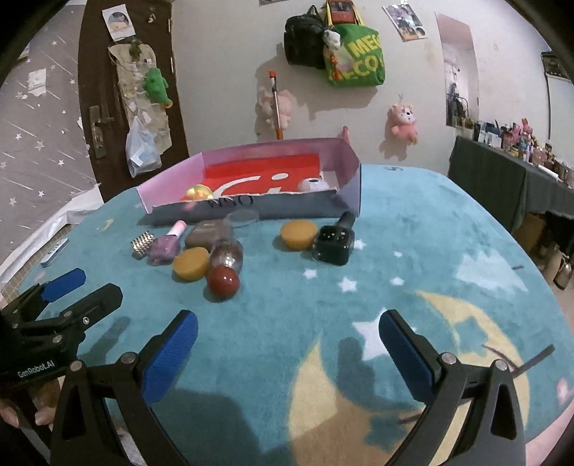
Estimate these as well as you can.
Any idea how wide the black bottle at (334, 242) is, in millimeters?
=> 35 mm.
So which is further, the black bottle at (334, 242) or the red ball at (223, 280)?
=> The black bottle.
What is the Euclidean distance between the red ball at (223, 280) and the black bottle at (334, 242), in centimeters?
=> 9.7 cm.
